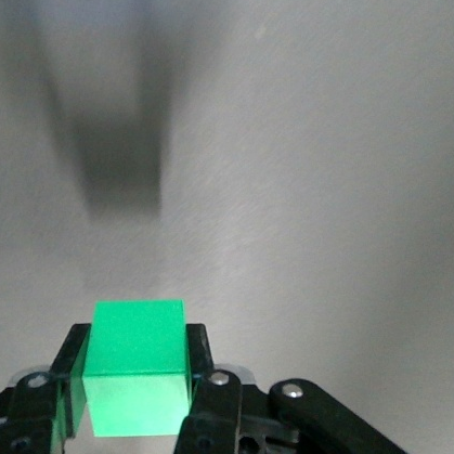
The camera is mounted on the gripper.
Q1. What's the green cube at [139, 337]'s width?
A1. 0.033m

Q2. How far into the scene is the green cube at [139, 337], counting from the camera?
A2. 0.145m

